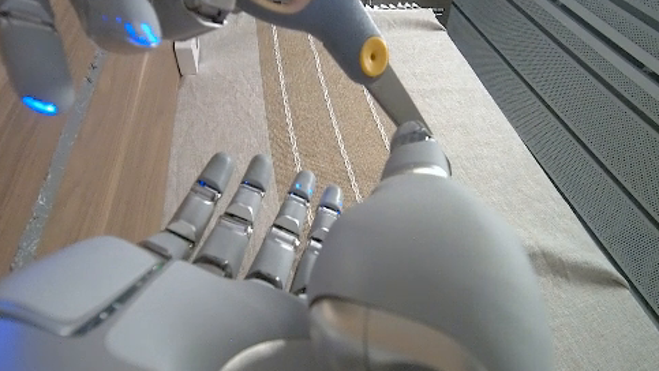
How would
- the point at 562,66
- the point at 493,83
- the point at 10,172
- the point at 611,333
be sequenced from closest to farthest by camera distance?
the point at 10,172 → the point at 611,333 → the point at 562,66 → the point at 493,83

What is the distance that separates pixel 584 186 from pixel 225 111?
140.4 cm

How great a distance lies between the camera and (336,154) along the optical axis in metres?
0.681

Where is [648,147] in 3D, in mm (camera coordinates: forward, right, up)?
(1128, 1066, 110)

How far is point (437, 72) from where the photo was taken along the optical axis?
896mm

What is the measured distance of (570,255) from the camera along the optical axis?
1.915 ft

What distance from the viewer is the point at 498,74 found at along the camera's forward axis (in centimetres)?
171.8

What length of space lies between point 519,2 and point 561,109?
555mm

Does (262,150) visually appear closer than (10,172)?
No

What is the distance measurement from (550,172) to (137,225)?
63.74 inches

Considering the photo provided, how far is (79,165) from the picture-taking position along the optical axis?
0.975 ft

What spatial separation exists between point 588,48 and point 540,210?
1028 mm

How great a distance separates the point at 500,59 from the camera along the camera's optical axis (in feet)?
5.606

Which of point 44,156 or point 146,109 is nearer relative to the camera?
point 44,156

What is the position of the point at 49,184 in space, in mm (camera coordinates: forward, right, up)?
(249, -248, 1)

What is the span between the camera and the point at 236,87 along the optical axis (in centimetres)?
77.6

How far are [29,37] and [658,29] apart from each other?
1.600 metres

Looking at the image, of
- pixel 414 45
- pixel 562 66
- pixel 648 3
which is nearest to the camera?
pixel 414 45

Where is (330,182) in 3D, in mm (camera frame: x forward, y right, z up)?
(633, 0, 5)

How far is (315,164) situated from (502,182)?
1.325 ft

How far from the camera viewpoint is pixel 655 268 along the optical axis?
1.099 m

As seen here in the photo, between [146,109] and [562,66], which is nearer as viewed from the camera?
[146,109]

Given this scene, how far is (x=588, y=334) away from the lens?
0.515m
